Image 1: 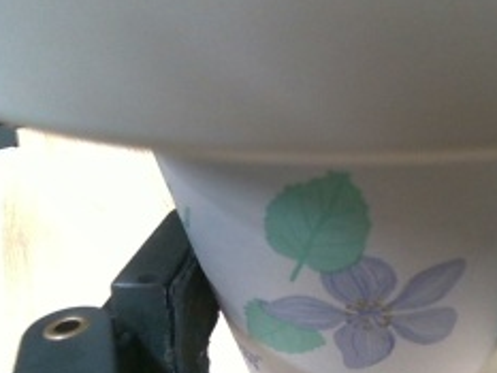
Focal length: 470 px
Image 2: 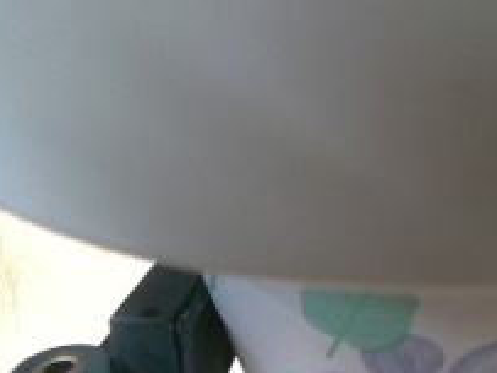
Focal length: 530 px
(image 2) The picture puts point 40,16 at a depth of 4.3cm.
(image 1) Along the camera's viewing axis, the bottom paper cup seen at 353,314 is 6.2cm out.
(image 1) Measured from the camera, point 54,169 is 37.2cm away.
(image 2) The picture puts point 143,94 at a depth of 4.3cm.
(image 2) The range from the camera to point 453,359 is 5.9cm.
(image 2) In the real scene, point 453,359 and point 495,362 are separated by 0.6cm, point to point.
